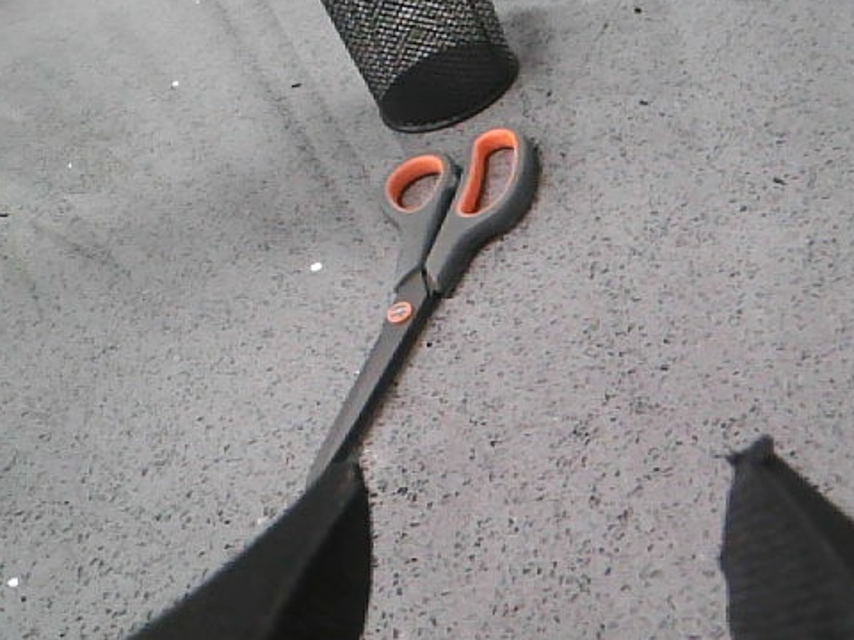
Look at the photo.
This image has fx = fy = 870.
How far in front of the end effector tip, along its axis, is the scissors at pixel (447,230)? 26.9 cm
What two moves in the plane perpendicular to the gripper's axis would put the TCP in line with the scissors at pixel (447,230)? 4.4 cm to the left, then 4.2 cm down
